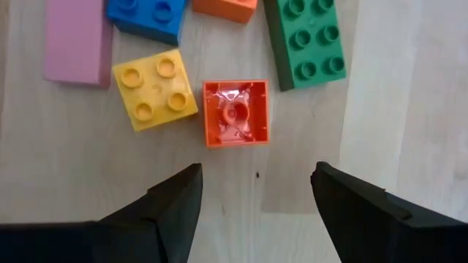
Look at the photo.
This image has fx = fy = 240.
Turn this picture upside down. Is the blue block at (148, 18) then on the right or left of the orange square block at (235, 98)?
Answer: Right
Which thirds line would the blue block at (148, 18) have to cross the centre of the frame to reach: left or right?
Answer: Right
